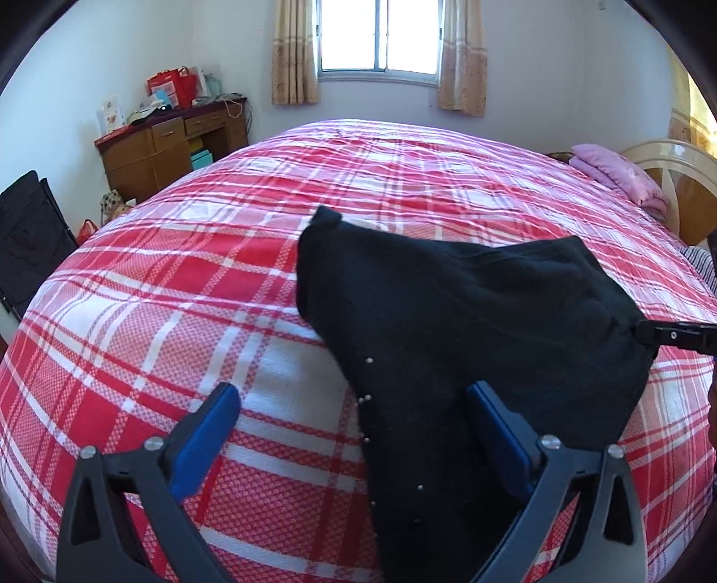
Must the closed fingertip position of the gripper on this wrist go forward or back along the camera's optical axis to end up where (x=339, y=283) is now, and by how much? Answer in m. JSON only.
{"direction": "back", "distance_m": 0.021}

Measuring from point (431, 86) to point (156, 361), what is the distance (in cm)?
231.4

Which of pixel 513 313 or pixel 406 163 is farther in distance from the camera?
pixel 406 163

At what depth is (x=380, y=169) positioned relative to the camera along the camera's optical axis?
402 millimetres

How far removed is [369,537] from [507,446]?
2.48 inches

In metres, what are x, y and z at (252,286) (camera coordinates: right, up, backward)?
(-0.063, 0.013, -0.170)

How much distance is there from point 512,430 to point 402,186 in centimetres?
34.1

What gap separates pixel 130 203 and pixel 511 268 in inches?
74.62

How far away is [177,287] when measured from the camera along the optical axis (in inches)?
6.27

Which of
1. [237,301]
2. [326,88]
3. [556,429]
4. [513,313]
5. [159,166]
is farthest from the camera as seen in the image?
[326,88]

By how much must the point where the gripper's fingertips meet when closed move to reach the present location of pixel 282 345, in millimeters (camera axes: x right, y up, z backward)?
(-34, 15, -6)

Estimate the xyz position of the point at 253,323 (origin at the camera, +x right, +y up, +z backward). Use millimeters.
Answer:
(-53, -10, -144)

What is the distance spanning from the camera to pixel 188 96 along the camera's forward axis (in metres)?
1.360

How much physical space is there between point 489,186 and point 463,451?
439 mm

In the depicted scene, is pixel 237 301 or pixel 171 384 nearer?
pixel 171 384

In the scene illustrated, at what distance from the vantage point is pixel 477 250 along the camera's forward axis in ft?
0.518

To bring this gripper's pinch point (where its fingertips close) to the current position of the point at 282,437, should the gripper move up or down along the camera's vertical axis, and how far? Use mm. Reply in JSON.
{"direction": "down", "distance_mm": 21}

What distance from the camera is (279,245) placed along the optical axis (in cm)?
20.6

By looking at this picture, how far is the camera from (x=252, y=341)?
0.135 m

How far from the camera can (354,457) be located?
102 millimetres

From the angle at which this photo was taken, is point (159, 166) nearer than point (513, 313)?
No

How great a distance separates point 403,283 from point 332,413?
0.065m

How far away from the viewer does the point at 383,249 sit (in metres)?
0.125

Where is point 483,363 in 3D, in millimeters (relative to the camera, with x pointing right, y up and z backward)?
(60, -26, -111)

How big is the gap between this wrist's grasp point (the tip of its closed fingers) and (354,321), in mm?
42

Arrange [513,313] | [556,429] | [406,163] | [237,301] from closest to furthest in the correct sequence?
[556,429]
[513,313]
[237,301]
[406,163]

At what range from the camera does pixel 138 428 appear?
9.1cm
